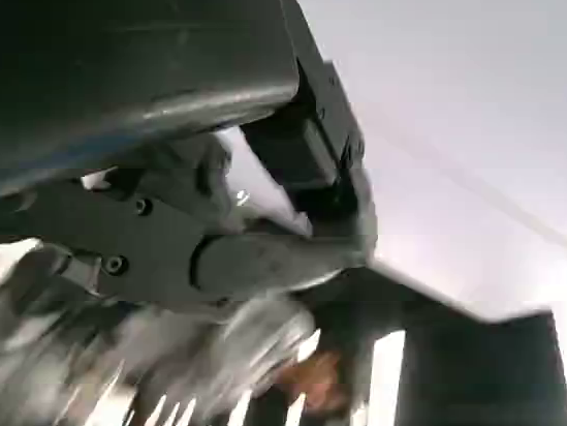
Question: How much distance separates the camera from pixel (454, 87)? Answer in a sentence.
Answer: Pixel (454, 87) appears at a camera distance of 59.0 centimeters.

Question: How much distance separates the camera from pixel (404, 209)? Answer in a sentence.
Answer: Pixel (404, 209) appears at a camera distance of 84.4 centimeters.

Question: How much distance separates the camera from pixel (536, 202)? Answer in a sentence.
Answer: Pixel (536, 202) appears at a camera distance of 74.6 centimeters.

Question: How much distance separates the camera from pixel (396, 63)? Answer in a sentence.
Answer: Pixel (396, 63) appears at a camera distance of 57.9 centimeters.

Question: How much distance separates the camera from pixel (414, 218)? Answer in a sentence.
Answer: Pixel (414, 218) appears at a camera distance of 86.3 centimeters.

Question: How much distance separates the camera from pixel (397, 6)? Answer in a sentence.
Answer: Pixel (397, 6) appears at a camera distance of 51.1 centimeters.

